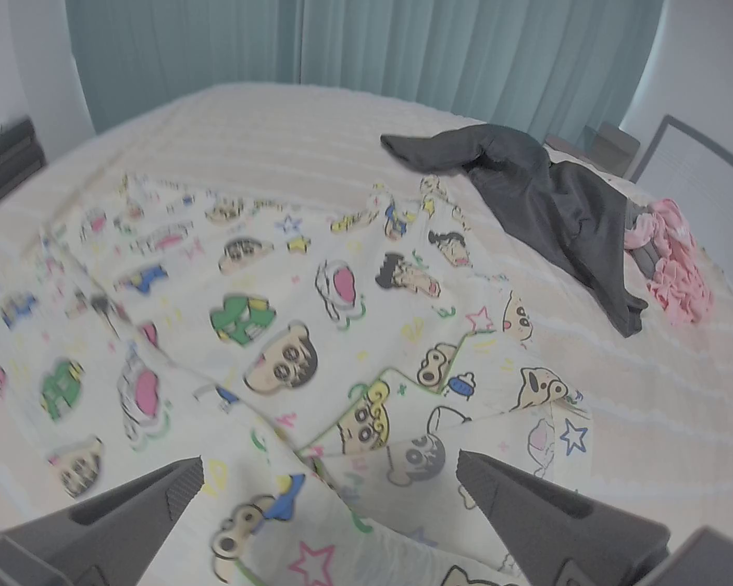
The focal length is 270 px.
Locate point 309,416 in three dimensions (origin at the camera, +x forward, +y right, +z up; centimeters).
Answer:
(14.6, -3.3, -7.3)

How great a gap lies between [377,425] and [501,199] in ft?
1.214

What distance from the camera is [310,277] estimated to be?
22.0cm

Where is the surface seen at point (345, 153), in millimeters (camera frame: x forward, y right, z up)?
(448, -31, 243)

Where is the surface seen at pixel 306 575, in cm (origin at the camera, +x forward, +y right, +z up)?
(7.7, -2.1, -12.1)

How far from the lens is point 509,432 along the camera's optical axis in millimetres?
163

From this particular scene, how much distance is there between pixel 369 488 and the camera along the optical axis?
0.132m

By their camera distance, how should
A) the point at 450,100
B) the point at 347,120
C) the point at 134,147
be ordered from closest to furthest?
the point at 134,147 → the point at 347,120 → the point at 450,100

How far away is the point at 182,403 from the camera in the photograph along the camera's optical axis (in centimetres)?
12.5

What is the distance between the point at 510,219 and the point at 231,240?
1.177 feet

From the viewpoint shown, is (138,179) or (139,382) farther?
(138,179)

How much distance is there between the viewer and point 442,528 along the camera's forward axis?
12.1 centimetres

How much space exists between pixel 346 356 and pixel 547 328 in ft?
0.689

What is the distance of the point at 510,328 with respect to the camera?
0.222 m

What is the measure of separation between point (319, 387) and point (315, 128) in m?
0.571

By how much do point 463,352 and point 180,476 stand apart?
18.6cm

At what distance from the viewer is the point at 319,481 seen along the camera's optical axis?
0.110 m

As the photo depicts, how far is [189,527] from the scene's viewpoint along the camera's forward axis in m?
0.085

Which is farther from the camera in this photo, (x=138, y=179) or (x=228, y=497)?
(x=138, y=179)

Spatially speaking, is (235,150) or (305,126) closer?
(235,150)

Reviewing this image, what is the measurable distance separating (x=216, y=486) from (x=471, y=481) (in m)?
0.121

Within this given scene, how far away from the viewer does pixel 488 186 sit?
16.19 inches

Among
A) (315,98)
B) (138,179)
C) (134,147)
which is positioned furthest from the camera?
(315,98)
